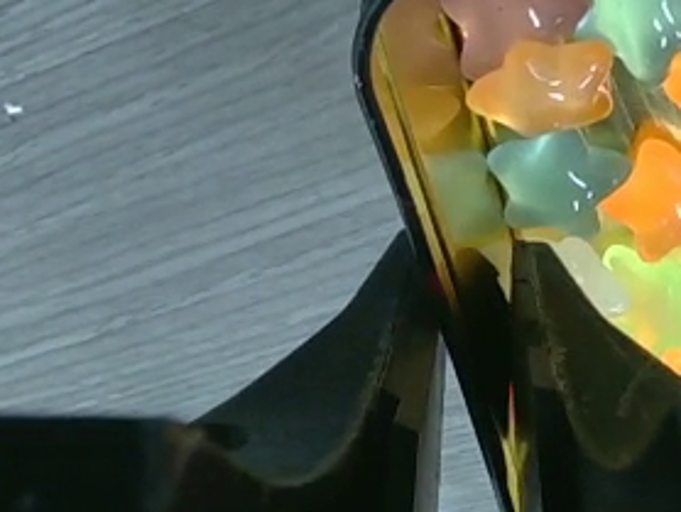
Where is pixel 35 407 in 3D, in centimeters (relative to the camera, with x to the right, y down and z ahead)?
(-6.4, 3.2, 22.4)

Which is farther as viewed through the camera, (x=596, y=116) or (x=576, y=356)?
(x=596, y=116)

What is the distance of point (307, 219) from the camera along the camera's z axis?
0.18 metres

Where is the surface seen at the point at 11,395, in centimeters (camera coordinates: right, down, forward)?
(-6.9, 2.9, 22.4)

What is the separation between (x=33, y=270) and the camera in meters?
0.20

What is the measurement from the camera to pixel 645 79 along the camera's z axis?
121 millimetres

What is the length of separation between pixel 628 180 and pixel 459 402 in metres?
0.08

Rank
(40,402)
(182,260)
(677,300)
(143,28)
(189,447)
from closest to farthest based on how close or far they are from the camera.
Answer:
(189,447) < (677,300) < (143,28) < (182,260) < (40,402)

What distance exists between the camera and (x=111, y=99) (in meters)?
0.17

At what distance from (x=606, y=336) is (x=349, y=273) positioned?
0.09 metres

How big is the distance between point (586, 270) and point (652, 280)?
0.033 ft

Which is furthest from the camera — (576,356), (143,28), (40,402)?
(40,402)

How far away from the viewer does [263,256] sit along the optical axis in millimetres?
185

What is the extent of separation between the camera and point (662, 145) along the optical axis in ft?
0.41

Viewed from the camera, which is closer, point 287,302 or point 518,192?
point 518,192

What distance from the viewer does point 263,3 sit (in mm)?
153

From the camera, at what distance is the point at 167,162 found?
177 mm

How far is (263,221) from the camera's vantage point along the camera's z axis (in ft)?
0.59

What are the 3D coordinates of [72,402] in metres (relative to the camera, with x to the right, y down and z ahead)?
(-0.056, 0.030, 0.221)

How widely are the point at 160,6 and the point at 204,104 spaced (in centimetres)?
1.8

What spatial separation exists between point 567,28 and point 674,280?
44 millimetres

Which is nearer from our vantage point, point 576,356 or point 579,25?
point 576,356
